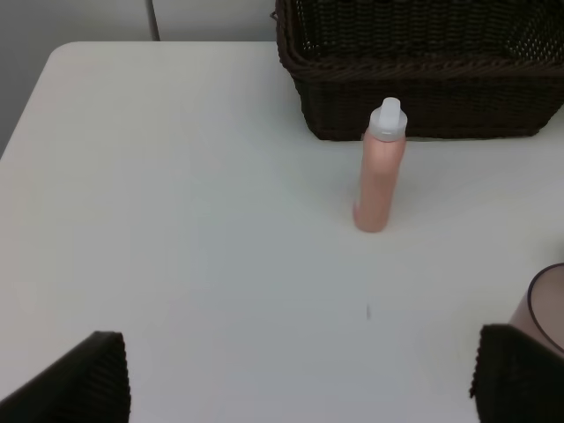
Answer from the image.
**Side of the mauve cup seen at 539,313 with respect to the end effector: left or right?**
right

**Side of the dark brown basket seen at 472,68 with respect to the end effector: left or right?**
right

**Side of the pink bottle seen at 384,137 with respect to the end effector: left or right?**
right

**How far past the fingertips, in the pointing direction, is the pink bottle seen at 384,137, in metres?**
0.281 metres

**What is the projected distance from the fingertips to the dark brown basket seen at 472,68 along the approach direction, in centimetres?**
36.7 centimetres

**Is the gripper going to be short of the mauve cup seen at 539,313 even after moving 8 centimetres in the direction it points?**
yes

